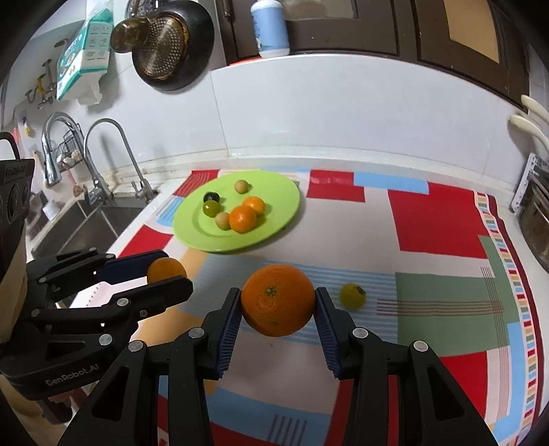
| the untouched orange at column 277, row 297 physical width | 3.8 centimetres. |
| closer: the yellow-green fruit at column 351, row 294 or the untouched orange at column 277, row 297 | The untouched orange. |
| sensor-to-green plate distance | 32.3 centimetres. |
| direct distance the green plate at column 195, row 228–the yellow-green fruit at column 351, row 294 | 25.3 centimetres. |
